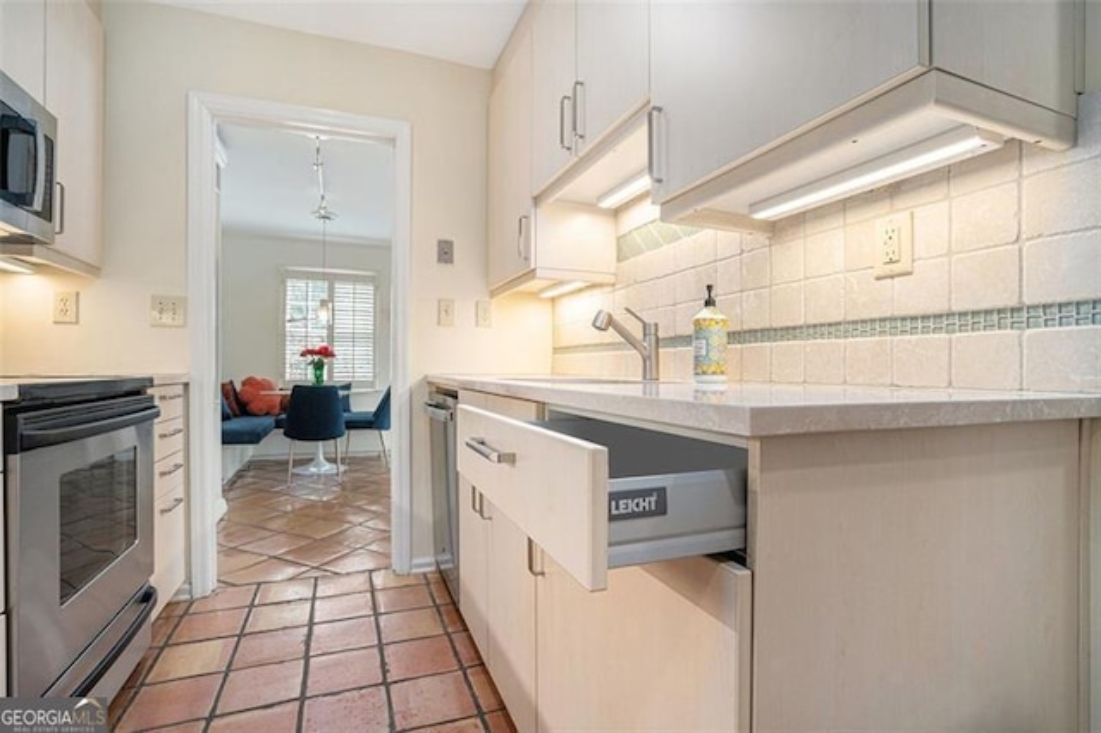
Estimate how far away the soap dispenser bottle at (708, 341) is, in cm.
123.2
